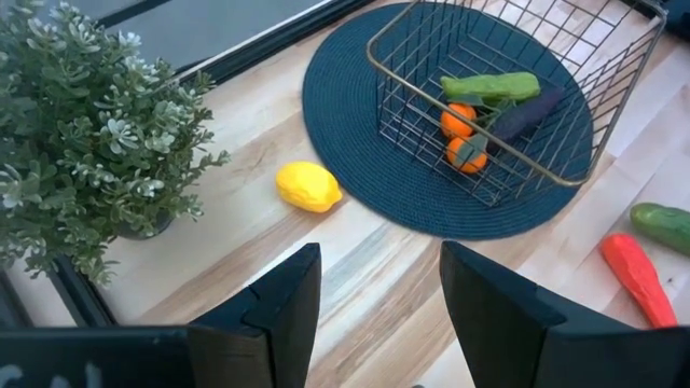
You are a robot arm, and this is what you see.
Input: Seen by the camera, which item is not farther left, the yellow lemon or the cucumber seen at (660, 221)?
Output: The cucumber.
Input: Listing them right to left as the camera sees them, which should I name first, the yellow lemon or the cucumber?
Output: The cucumber.
